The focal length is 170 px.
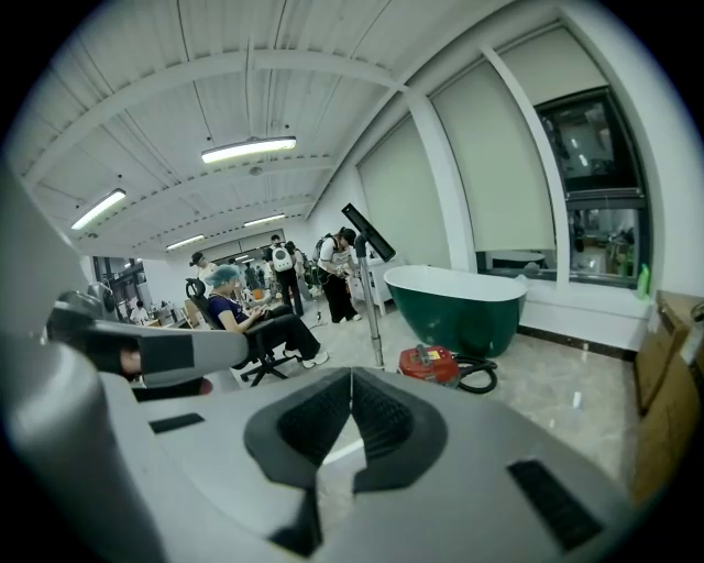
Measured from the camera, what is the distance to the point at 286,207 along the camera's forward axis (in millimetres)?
4235

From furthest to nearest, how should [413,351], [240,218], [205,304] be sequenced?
[240,218]
[205,304]
[413,351]

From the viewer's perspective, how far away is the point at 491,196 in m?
1.166

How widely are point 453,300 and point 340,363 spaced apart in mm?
1124

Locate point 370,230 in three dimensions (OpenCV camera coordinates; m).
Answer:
(0.054, -0.174, 0.522)

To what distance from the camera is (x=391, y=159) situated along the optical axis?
6.615 ft

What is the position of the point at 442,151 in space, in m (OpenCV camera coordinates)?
(0.881, -1.313, 1.265)

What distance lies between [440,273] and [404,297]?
1.932ft

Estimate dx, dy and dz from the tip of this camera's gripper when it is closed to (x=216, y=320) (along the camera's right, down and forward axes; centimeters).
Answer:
(-100.1, 21.6, 89.6)

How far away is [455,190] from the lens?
1.329 metres

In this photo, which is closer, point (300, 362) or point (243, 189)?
point (300, 362)

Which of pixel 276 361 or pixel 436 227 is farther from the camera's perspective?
pixel 436 227

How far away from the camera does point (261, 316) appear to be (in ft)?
4.499

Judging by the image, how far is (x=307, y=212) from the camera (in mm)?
4814

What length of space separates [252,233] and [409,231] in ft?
14.197

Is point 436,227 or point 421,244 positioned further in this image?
point 421,244

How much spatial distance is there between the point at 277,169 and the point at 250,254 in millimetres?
2885

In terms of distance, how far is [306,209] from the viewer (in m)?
4.731

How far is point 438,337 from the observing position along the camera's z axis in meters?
1.272

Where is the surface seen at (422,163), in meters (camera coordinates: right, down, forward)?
(0.825, -1.436, 1.637)

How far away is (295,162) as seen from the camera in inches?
95.43

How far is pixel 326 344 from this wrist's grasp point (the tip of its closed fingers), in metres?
1.933

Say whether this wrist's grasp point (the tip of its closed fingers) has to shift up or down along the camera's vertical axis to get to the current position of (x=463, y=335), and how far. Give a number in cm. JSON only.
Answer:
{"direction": "down", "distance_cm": 33.9}

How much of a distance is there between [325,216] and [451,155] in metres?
3.531

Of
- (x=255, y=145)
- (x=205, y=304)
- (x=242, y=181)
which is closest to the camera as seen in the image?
(x=205, y=304)

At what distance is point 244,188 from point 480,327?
4.246 metres

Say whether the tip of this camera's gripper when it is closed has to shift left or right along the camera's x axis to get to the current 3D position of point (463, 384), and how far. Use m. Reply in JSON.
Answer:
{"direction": "right", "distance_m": 0.664}
